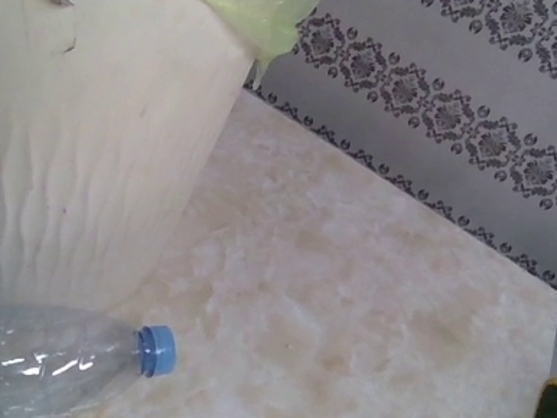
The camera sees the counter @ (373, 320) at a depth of 50.4 cm.
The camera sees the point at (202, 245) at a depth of 49.2 cm.
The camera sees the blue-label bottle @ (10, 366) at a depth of 30.3 cm.
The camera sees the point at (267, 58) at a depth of 32.3 cm.
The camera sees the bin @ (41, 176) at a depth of 27.3 cm.
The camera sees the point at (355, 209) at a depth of 60.7 cm.
